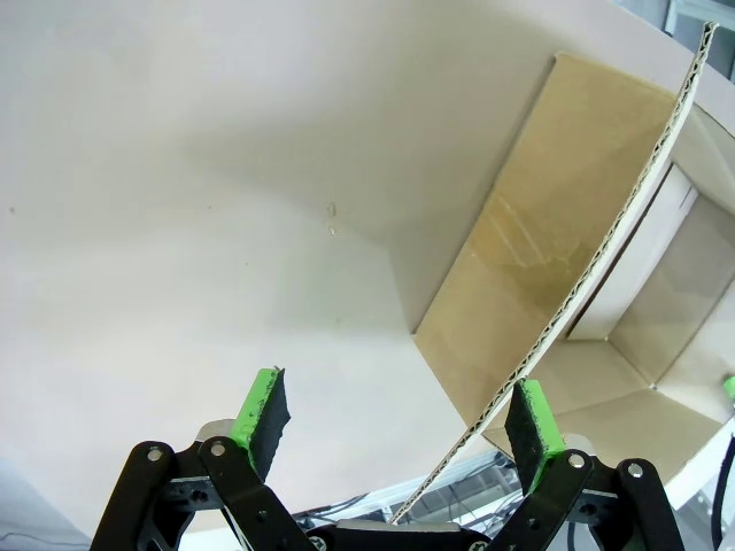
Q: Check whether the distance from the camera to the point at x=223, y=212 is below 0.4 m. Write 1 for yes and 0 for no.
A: 1
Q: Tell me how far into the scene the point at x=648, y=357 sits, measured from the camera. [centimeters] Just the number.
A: 42.4
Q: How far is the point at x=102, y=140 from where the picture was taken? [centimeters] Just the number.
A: 16.8
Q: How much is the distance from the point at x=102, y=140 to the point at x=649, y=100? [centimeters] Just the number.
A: 27.7
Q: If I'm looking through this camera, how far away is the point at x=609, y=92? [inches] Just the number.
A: 7.5
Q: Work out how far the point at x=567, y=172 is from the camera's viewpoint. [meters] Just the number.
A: 0.217
